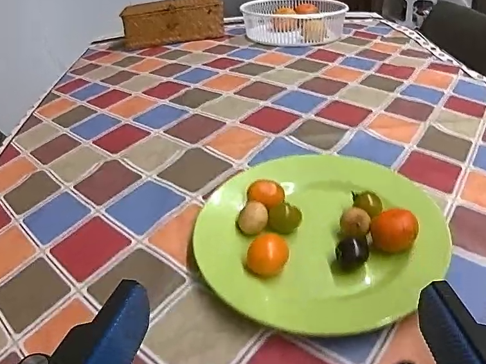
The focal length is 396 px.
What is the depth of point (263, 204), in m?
0.35
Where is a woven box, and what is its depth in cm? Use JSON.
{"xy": [173, 20], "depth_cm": 88.4}
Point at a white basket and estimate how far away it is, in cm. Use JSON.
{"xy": [295, 21], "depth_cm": 80.0}
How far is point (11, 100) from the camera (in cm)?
125.0
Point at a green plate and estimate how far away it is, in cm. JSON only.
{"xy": [327, 302], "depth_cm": 28.1}
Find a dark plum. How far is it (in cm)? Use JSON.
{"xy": [351, 252], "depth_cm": 30.3}
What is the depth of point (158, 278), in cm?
31.2
